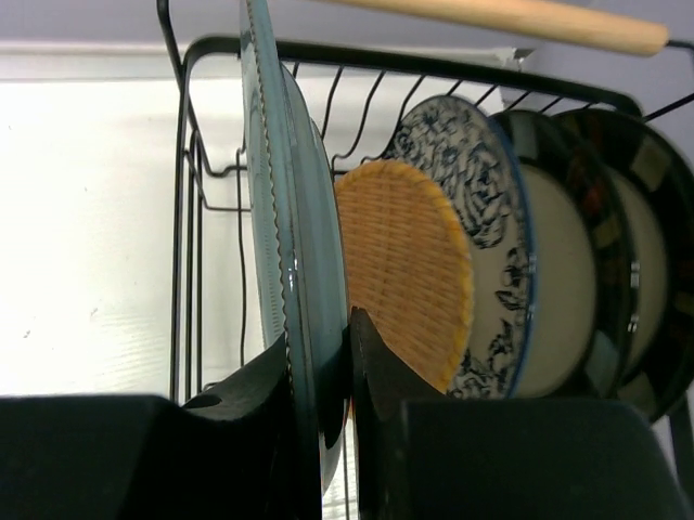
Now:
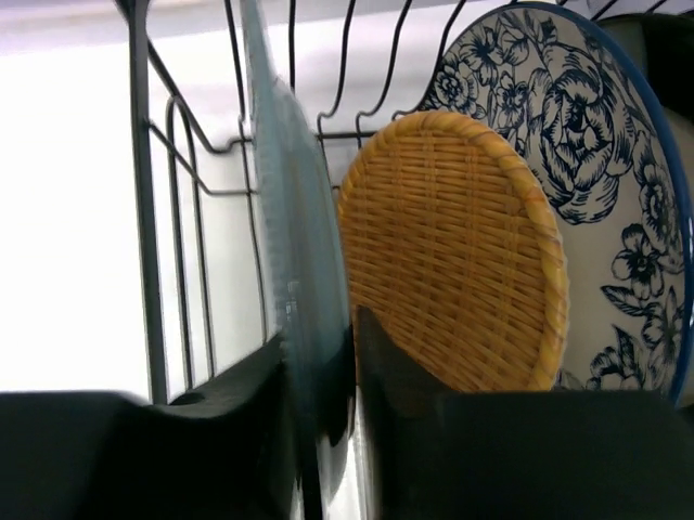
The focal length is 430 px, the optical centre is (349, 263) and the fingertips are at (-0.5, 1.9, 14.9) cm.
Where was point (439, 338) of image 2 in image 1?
[384, 335]
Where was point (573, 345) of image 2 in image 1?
[474, 332]
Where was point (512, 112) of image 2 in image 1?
[447, 166]
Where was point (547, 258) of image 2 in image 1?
[460, 271]
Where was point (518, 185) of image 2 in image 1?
[445, 219]
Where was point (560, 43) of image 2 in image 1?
[475, 125]
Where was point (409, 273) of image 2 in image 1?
[364, 284]
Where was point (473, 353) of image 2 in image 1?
[408, 344]
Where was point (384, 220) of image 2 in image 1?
[349, 241]
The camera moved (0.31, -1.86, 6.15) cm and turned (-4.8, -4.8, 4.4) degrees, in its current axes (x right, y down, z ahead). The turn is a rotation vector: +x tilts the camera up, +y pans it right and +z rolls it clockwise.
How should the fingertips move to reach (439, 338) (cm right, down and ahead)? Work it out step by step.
Match in image 1: (384, 335)
Lens distortion: small
Corrected for the turn = (384, 335) rotated by (4.8, 4.8, -4.4) degrees = (424, 295)
Parallax in y = 295 - 338 = -43 px
Pixels from centre = 295 - 263 = 32 px
Depth = (focal length × move down - pixels from centre × move ahead) / parallax = (430 × (-1.86) - 32 × 6.15) / (-43) = (-799.8 - 196.8) / (-43) = -996.6 / (-43) = 23.2 cm
Right of the camera = (x - centre x) × depth / focal length = (439 - 349) × 23.2 / 430 = 4.9 cm
Down from the camera = (y - centre y) × depth / focal length = (338 - 263) × 23.2 / 430 = 4.0 cm
Offset = (right, down, depth) - fingertips = (4.9, 4.0, 23.2) - (-0.5, 1.9, 14.9) = (5.4, 2.1, 8.3) cm
Between the fingers? no
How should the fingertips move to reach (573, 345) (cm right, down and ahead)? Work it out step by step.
Match in image 1: (474, 332)
Lens distortion: small
Corrected for the turn = (474, 332) rotated by (4.8, 4.8, -4.4) degrees = (516, 286)
Parallax in y = 286 - 345 = -59 px
Pixels from centre = 286 - 263 = 23 px
Depth = (focal length × move down - pixels from centre × move ahead) / parallax = (430 × (-1.86) - 23 × 6.15) / (-59) = (-799.8 - 141.45) / (-59) = -941.25 / (-59) = 16.0 cm
Right of the camera = (x - centre x) × depth / focal length = (573 - 349) × 16.0 / 430 = 8.3 cm
Down from the camera = (y - centre y) × depth / focal length = (345 - 263) × 16.0 / 430 = 3.1 cm
Offset = (right, down, depth) - fingertips = (8.3, 3.1, 16.0) - (-0.5, 1.9, 14.9) = (8.8, 1.2, 1.1) cm
Between the fingers? no
